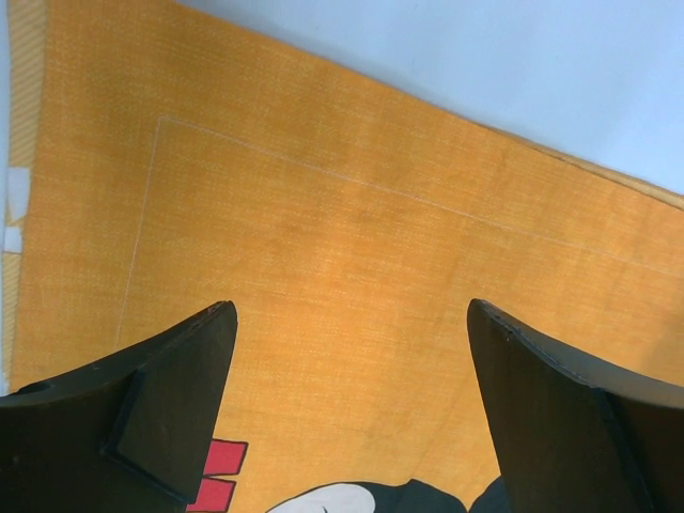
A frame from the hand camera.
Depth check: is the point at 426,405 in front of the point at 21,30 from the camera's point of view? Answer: No
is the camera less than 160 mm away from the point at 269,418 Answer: No
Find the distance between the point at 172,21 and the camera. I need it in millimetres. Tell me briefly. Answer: The point at 172,21 has a depth from the camera of 173 mm.
